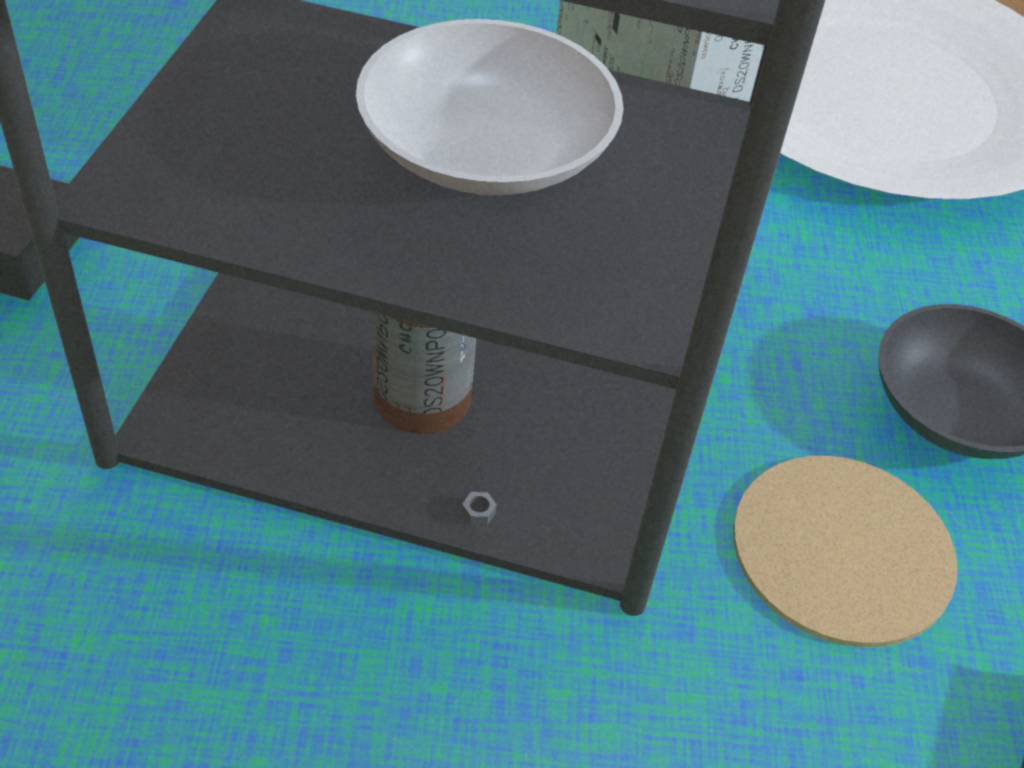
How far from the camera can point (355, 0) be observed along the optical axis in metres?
0.824

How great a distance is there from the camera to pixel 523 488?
0.569 metres

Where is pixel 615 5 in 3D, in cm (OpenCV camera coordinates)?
(2.7, -10.0, 33.7)

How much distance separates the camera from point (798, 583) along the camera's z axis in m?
0.550

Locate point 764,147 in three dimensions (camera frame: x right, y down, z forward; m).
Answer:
(0.070, -0.065, 0.350)

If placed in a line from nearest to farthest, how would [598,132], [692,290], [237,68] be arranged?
[692,290] → [598,132] → [237,68]

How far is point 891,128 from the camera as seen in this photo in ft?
2.529

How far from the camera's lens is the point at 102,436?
549 mm

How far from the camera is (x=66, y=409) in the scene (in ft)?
1.925

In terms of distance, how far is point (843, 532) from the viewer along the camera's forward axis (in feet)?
1.868

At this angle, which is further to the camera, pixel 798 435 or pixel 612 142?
pixel 798 435

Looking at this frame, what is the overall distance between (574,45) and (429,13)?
333 mm

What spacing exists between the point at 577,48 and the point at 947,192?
0.965ft

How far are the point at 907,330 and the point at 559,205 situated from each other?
0.236 metres

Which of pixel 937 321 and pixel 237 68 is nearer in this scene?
pixel 237 68

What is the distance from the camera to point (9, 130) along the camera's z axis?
0.426 metres

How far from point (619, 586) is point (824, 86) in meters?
0.402
